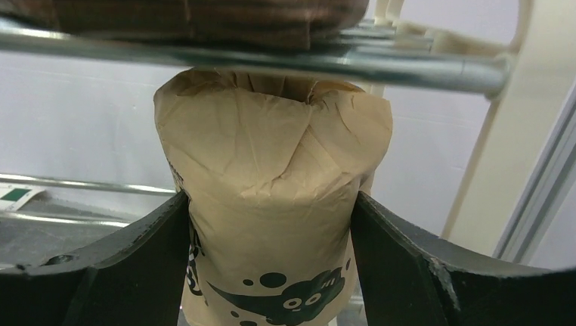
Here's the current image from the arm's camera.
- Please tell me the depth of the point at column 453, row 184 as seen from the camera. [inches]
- Looks like 18.3in.
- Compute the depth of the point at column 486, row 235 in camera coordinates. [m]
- I'd say 0.108m.
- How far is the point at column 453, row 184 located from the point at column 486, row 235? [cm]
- Approximately 39.5cm.
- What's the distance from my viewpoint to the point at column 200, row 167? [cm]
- About 11.0cm from the camera.
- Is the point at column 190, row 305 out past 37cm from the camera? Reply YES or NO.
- NO
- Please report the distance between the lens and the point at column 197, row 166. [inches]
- 4.4in or so.
